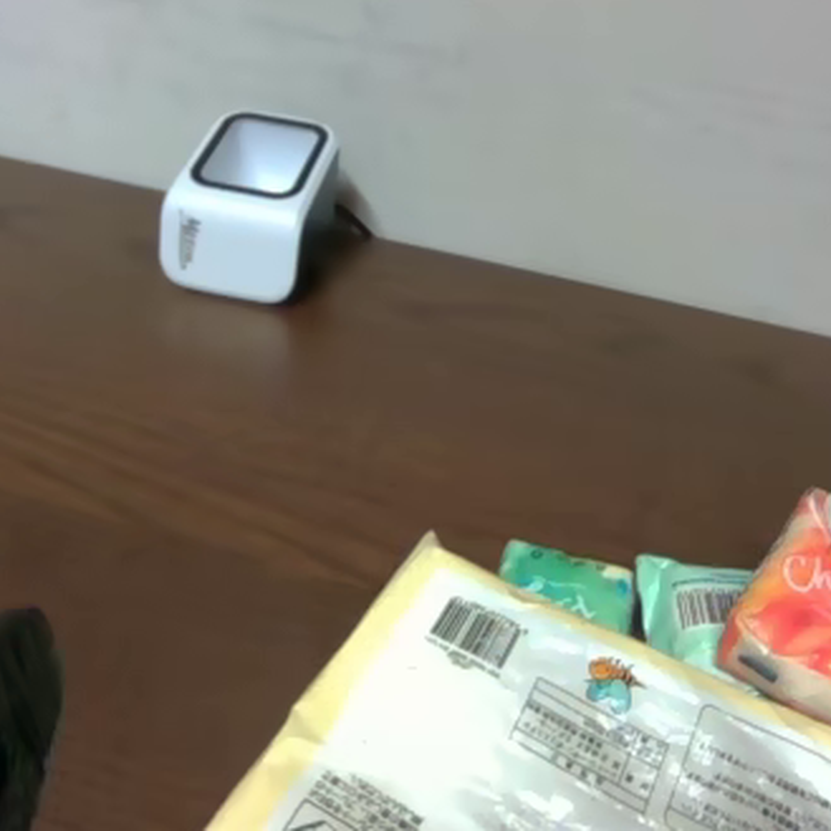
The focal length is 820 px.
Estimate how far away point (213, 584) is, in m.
0.316
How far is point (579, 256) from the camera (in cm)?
60.9
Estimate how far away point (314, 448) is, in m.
0.398
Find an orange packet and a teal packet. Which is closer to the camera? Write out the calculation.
Orange packet: pixel (809, 632), depth ≈ 24.2 cm
Teal packet: pixel (579, 582), depth ≈ 29.9 cm
Depths: 24.2 < 29.9
Answer: orange packet
